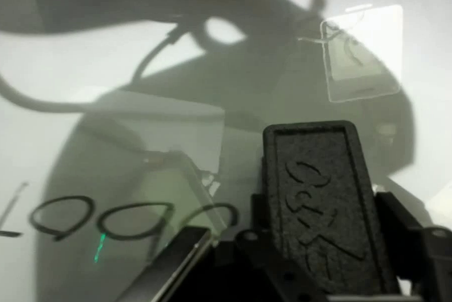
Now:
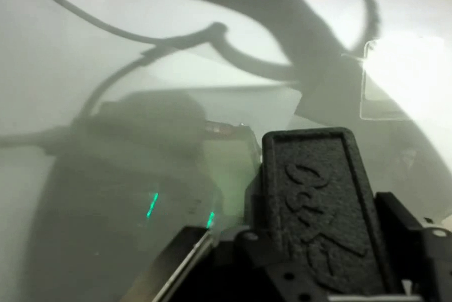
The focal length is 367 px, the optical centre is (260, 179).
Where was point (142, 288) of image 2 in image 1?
on the gripper
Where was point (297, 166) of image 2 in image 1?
moved
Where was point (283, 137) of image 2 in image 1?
moved
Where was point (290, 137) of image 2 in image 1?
moved
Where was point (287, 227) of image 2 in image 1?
moved
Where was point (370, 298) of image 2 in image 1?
on the gripper
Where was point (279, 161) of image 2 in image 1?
moved
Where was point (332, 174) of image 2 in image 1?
moved
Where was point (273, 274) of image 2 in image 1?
on the gripper
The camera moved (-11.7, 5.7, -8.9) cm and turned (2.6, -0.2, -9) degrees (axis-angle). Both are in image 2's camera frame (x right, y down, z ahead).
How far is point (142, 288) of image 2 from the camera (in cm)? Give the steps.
In image 1: it moves with the camera, so can't triangulate
Depth ≈ 9.6 cm
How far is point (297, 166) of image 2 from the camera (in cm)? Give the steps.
In image 1: it moved, so can't triangulate
Depth ≈ 17.1 cm
